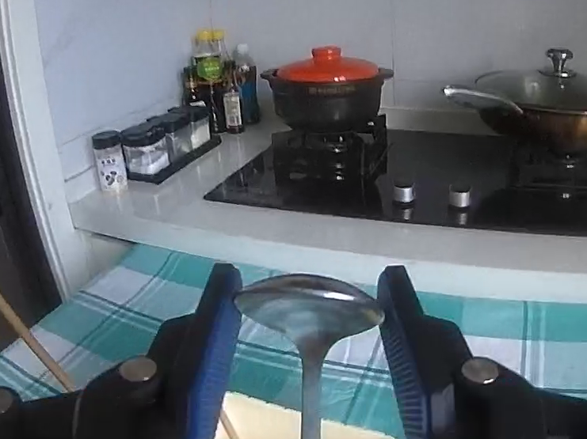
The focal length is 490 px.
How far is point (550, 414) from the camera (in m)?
0.068
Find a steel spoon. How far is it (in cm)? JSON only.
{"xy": [317, 312], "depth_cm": 11.0}
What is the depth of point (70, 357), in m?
0.520
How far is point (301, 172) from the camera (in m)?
0.890
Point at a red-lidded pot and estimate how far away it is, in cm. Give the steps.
Pixel: (330, 91)
Endpoints: (271, 88), (381, 88)
Apparent size = 381 - 271 = 110 px
True size ≈ 20.2 cm
Depth = focal length × true size / apparent size = 490 × 20.2 / 110 = 90.0 cm
